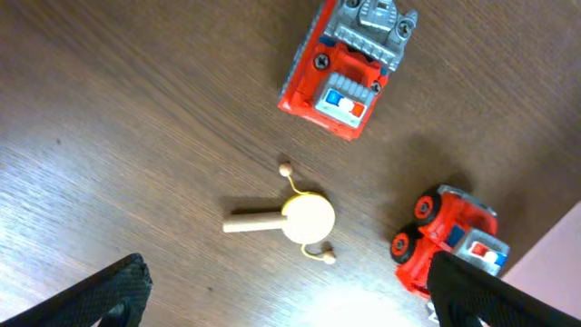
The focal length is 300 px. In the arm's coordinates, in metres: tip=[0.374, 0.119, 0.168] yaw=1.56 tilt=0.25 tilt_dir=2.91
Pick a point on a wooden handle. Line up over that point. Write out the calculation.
Wooden handle: pixel (265, 221)
Spot straight below the gripper: (279, 158)
Error right in the image ≈ -0.013 m
Error up in the image ≈ -0.055 m
Image right, in the arm's axes = (cos(yaw), sin(yaw)) = (cos(1.56), sin(1.56)) = (0.011, 1.000)
Image up, in the arm's axes = (-sin(yaw), cos(yaw)) = (-1.000, 0.011)
Move = error right * image right + error up * image up = -0.013 * (0.011, 1.000) + (-0.055) * (-1.000, 0.011) = (0.055, -0.014) m
New position = tip + move = (0.374, 0.119) + (0.055, -0.014) = (0.429, 0.105) m
Length of the move = sqrt(0.055^2 + (-0.014)^2) = 0.057 m
Already lined up (within 0.02 m)? 0.057 >= 0.02, so no
